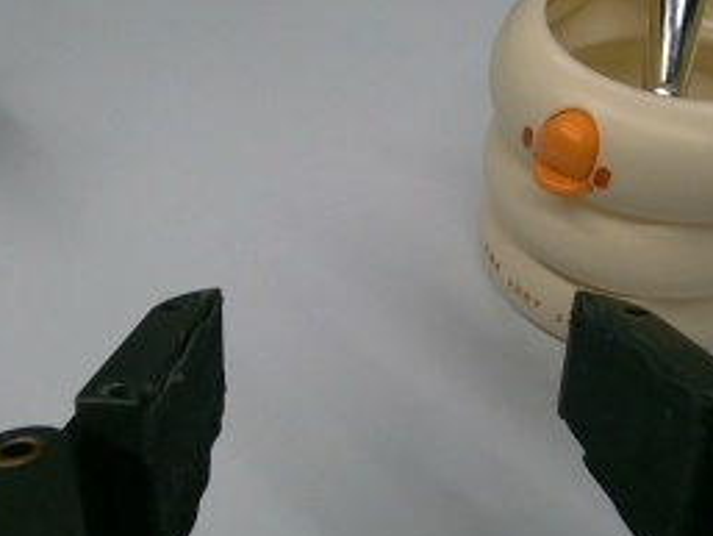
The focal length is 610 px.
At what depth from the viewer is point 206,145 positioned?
0.305m

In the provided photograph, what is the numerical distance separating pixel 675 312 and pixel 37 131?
327mm

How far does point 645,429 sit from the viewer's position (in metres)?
0.078

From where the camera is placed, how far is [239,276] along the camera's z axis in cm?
24.8

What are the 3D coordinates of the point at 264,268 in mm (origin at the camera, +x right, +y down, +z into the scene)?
(-38, 0, 249)

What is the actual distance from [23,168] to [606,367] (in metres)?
0.319

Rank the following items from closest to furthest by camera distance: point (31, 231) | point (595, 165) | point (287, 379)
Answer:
point (595, 165)
point (287, 379)
point (31, 231)

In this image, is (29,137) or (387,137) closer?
(387,137)

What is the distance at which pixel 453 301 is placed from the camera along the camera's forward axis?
22.6 cm

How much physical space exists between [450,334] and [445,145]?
10.2 centimetres

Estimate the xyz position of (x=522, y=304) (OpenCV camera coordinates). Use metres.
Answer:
(0.056, 0.012, 0.205)

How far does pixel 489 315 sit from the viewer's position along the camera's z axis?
0.220 metres

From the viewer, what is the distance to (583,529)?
171mm

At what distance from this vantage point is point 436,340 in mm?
217

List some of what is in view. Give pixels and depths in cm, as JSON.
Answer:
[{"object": "holder", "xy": [675, 162], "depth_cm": 14.1}]

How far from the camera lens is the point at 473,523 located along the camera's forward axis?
176mm

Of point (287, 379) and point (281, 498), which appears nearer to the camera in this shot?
point (281, 498)

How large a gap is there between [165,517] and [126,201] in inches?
9.52
